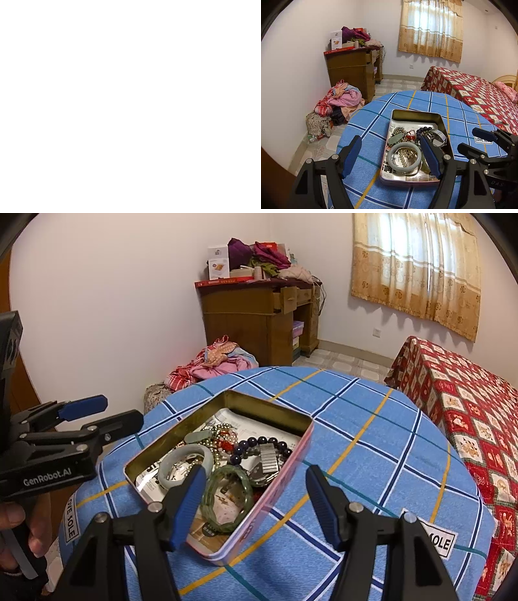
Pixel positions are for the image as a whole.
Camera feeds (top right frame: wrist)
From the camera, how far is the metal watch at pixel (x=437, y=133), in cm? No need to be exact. The depth is 21 cm.
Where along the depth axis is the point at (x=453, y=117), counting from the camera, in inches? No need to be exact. That's 13 in.
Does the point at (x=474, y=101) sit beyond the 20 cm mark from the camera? Yes
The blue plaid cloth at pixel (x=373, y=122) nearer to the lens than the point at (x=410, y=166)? No
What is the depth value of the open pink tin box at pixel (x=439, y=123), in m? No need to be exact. Approximately 0.27 m.
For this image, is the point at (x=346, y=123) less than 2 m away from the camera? Yes
